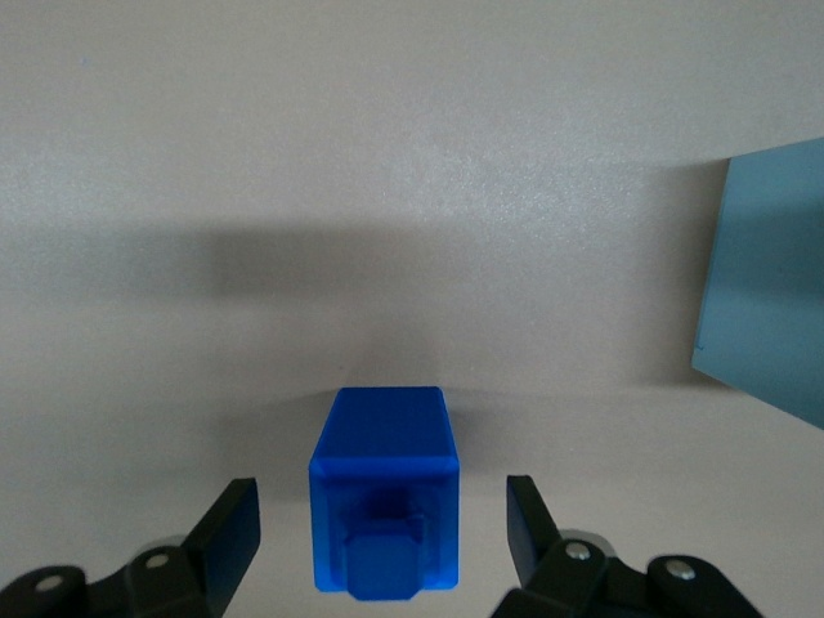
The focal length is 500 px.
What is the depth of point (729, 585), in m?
0.09
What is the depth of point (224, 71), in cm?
19.3
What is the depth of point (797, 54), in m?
0.20
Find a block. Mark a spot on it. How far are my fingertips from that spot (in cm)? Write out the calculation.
Where the fingertips would meet: pixel (386, 480), depth ≈ 15.5 cm
Block: pixel (384, 469), depth ≈ 14.8 cm
Forward = object depth - fingertip depth = 14.8 - 15.5 = -0.7 cm
Right of the fingertips ≈ 0.0 cm
Down from the fingertips ≈ -0.6 cm
Distance = √(forward² + right² + down²) = √((-0.7)² + 0.0² + (-0.6)²) = 0.9 cm
